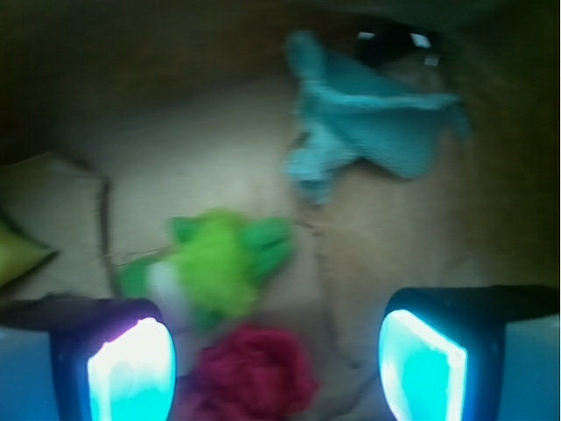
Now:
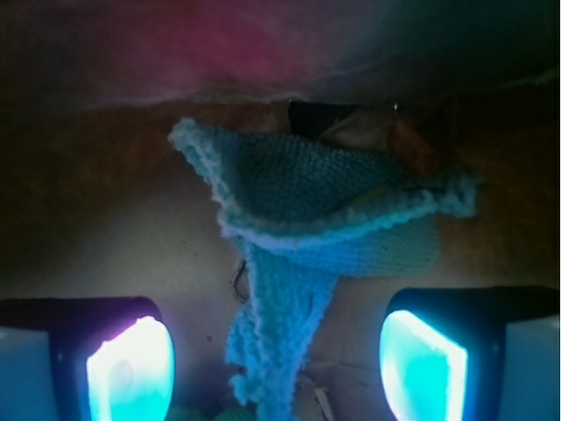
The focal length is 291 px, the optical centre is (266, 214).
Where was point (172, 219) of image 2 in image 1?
[249, 105]
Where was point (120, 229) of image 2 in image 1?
[215, 102]
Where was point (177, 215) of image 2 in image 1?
[253, 103]
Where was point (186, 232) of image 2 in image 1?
[257, 116]
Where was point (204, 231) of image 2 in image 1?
[269, 119]
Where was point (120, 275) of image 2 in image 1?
[208, 134]
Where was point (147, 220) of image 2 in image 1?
[233, 101]
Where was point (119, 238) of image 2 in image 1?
[213, 108]
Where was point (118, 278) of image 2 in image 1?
[206, 135]
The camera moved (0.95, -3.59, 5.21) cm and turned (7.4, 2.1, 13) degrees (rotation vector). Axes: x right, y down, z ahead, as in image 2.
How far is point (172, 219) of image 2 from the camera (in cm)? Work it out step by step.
Same point in image 1: (249, 105)
Lens distortion: small
With the camera's turn undone = (249, 105) rotated by (-7.4, -2.1, -13) degrees = (220, 153)
Parallax in y = 153 - 219 = -66 px
Pixels from centre = 153 - 214 = -61 px
Depth = (focal length × move down - pixels from centre × move ahead) / parallax = (291 × (-3.59) - (-61) × 5.21) / (-66) = (-1044.69 - (-317.81)) / (-66) = -726.88 / (-66) = 11.0 cm
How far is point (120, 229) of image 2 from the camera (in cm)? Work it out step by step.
Same point in image 1: (215, 102)
Lens distortion: small
With the camera's turn undone = (215, 102) rotated by (-7.4, -2.1, -13) degrees = (187, 157)
Parallax in y = 157 - 229 = -72 px
Pixels from centre = 157 - 214 = -57 px
Depth = (focal length × move down - pixels from centre × move ahead) / parallax = (291 × (-3.59) - (-57) × 5.21) / (-72) = (-1044.69 - (-296.97)) / (-72) = -747.72 / (-72) = 10.4 cm
